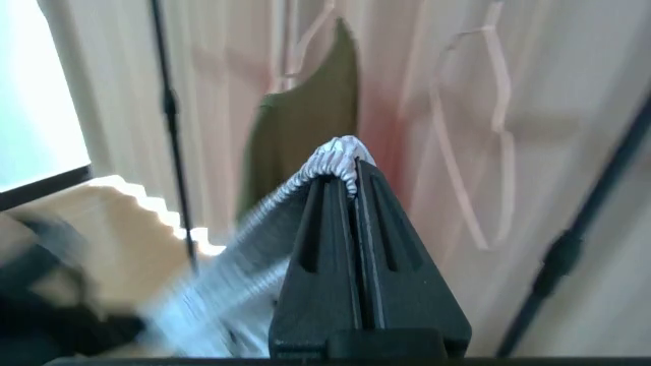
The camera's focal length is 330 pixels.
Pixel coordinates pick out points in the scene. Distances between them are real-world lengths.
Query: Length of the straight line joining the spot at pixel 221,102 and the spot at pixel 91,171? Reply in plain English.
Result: Looks like 0.868m.
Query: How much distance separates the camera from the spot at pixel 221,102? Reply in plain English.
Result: I'd estimate 0.872m.
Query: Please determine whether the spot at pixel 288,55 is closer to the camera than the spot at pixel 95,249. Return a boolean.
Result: true
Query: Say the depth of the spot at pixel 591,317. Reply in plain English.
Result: Roughly 0.708m from the viewpoint.
